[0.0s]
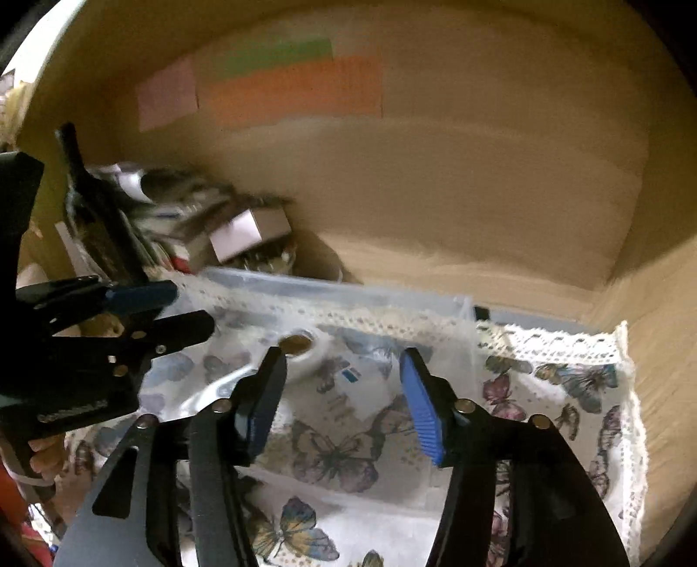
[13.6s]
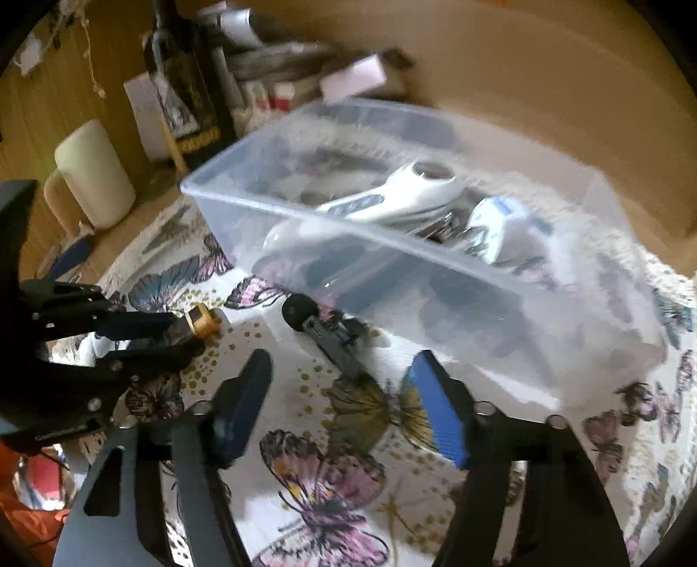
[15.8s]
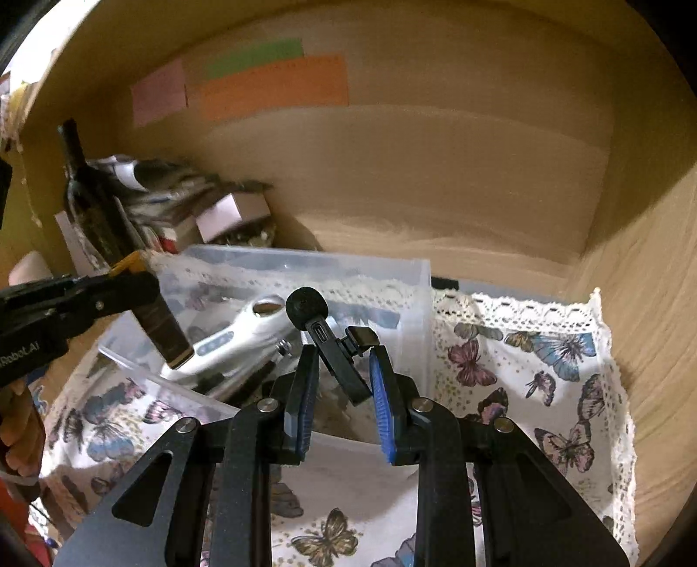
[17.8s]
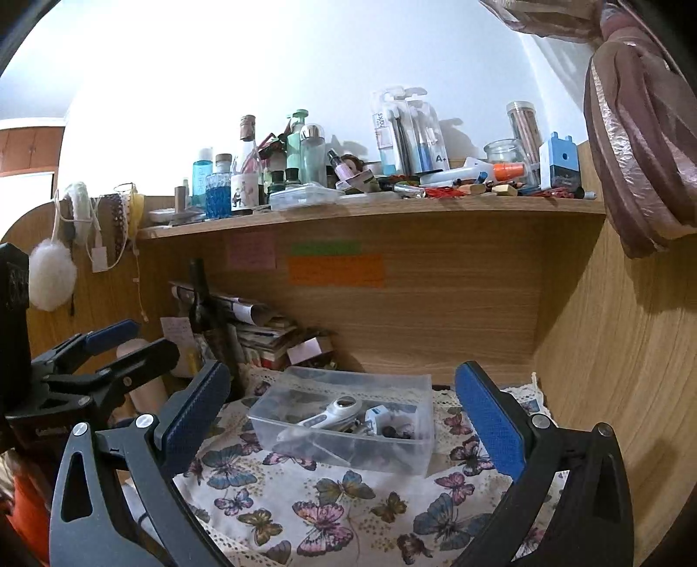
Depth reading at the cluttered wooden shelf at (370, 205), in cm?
Somewhere near 27.7cm.
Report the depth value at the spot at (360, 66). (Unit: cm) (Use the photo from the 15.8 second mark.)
Around 20.9cm.
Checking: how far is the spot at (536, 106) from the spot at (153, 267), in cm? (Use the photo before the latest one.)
They're about 51.6cm apart.
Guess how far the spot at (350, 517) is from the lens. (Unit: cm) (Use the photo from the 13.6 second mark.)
Around 9.2cm.
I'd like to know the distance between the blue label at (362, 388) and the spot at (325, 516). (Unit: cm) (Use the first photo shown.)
I get 11.5cm.
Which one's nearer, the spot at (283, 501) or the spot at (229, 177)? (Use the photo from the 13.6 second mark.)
The spot at (283, 501) is the nearer one.
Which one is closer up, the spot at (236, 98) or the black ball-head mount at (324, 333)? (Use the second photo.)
It looks like the black ball-head mount at (324, 333) is nearer.
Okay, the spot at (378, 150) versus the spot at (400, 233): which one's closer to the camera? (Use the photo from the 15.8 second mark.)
The spot at (378, 150), it seems.
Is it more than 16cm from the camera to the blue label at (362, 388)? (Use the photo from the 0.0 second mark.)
Yes
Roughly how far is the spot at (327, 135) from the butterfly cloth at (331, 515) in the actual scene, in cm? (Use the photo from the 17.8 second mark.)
Roughly 64.3cm in a straight line.
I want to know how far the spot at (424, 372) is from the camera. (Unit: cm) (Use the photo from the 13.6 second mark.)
The depth is 10.0cm.
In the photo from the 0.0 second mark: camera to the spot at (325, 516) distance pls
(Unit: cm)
About 14.0cm.
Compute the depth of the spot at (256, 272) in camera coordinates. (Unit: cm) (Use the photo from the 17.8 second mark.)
Around 60.2cm.
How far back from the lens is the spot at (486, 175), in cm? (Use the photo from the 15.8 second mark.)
Around 24.5cm.
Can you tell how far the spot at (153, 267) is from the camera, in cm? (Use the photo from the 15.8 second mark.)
The depth is 31.6cm.
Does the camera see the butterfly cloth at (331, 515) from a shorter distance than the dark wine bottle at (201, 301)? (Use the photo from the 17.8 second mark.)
Yes
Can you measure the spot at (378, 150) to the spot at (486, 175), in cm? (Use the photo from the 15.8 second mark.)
I'd say 12.4cm.
